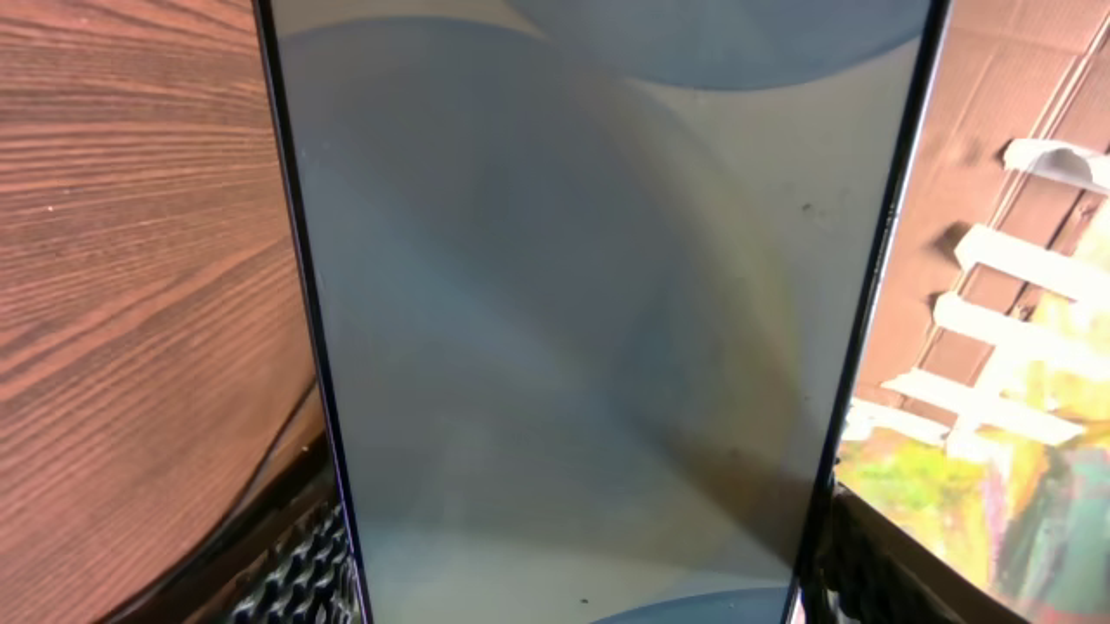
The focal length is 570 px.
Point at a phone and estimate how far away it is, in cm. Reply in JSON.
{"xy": [595, 174], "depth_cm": 7.0}
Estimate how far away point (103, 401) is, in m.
0.264
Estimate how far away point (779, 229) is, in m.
0.072
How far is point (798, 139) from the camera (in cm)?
6.7
